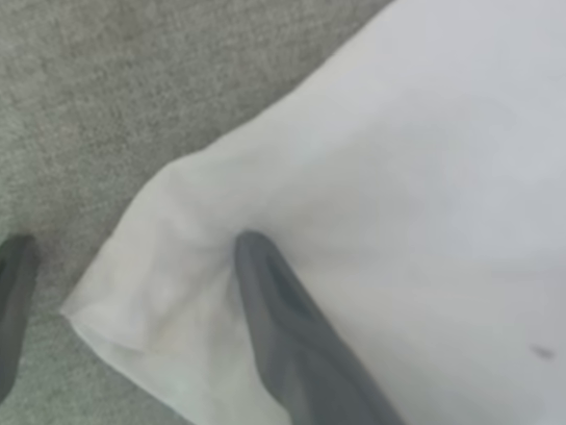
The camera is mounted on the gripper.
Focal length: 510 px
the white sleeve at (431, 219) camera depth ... 10.4 centimetres
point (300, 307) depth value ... 8.4 centimetres
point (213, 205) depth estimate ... 9.2 centimetres
